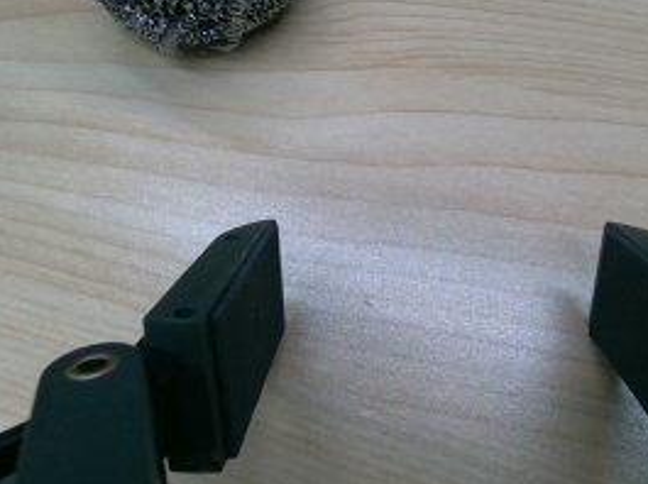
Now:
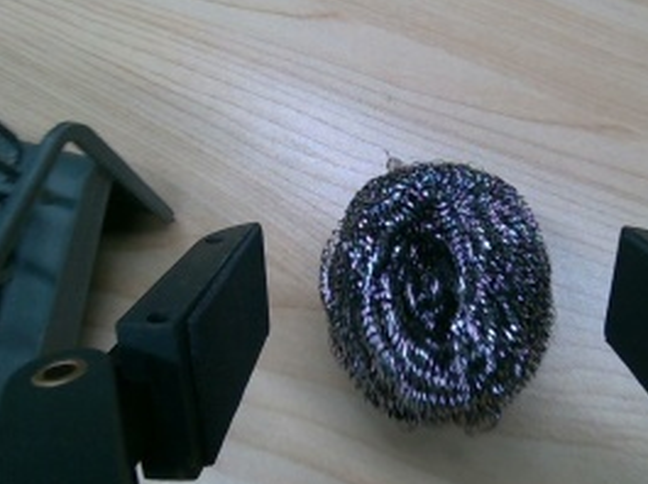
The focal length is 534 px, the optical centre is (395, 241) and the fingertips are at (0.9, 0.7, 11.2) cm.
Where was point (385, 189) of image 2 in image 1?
out of view
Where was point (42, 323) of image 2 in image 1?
out of view
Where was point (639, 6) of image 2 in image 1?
out of view
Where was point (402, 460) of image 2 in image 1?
[180, 105]
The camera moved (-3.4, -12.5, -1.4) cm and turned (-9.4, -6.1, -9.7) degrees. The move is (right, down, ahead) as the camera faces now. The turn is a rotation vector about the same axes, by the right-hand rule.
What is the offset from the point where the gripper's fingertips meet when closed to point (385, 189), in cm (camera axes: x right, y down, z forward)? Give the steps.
In image 1: out of view, so can't triangulate
Depth ≈ 13.3 cm
Right of the camera = (x - centre x) * depth / focal length = (385 - 395) * 13.3 / 534 = -0.2 cm
Down from the camera = (y - centre y) * depth / focal length = (189 - 241) * 13.3 / 534 = -1.3 cm
Offset = (right, down, depth) - fingertips = (-0.2, -1.3, 13.3) - (0.9, 0.7, 11.2) = (-1.1, -2.0, 2.1) cm
Between the fingers? no
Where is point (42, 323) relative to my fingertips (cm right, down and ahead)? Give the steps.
In image 1: out of view, so can't triangulate
Depth ≈ 13.1 cm
Right of the camera = (x - centre x) * depth / focal length = (42 - 395) * 13.1 / 534 = -8.7 cm
Down from the camera = (y - centre y) * depth / focal length = (323 - 241) * 13.1 / 534 = 2.0 cm
Offset = (right, down, depth) - fingertips = (-8.7, 2.0, 13.1) - (0.9, 0.7, 11.2) = (-9.6, 1.3, 1.9) cm
Between the fingers? no
